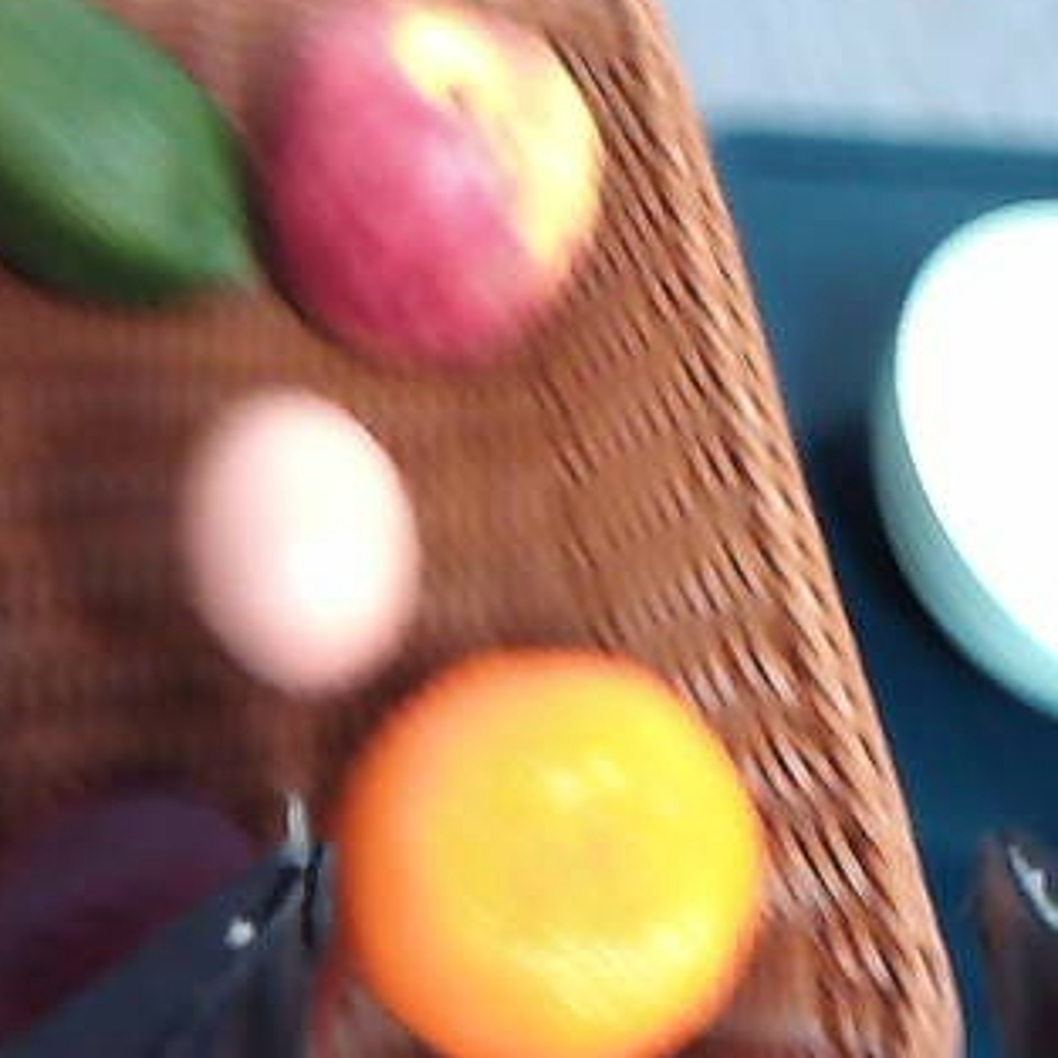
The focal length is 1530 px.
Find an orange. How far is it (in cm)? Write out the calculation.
Position in the image: (552, 856)
Endpoints: (394, 714), (705, 1024)
Apparent span = sqrt((705 - 394)^2 + (1024 - 714)^2) = 439 px
Actual span ≈ 7.9 cm
Depth = focal length * actual span / apparent span = 1530 * 7.9 / 439 = 27.5 cm
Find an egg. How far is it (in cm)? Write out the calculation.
Position in the image: (299, 518)
Endpoints: (300, 393), (300, 694)
Apparent span = 694 - 393 = 301 px
Actual span ≈ 6.1 cm
Depth = focal length * actual span / apparent span = 1530 * 6.1 / 301 = 31.0 cm
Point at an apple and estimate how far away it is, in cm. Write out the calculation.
Position in the image: (434, 147)
Endpoints: (368, 353), (482, 13)
Apparent span = sqrt((482 - 368)^2 + (353 - 13)^2) = 359 px
Actual span ≈ 7.9 cm
Depth = focal length * actual span / apparent span = 1530 * 7.9 / 359 = 33.7 cm
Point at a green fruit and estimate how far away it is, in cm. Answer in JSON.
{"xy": [35, 119], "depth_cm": 30.2}
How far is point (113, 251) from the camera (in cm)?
31.4
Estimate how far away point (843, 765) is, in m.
0.30
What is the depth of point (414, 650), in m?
0.34
